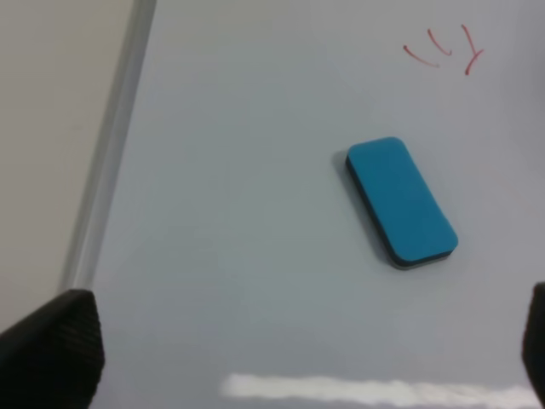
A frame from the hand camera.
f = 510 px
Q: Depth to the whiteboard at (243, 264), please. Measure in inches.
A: 15.0 in.
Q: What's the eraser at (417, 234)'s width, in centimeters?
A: Approximately 5.0 cm.
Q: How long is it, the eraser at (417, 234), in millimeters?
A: Roughly 110 mm at its longest.
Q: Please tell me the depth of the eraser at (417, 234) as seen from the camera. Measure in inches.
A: The eraser at (417, 234) sits about 14.9 in away.
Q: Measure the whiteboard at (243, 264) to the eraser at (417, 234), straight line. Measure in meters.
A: approx 0.130 m
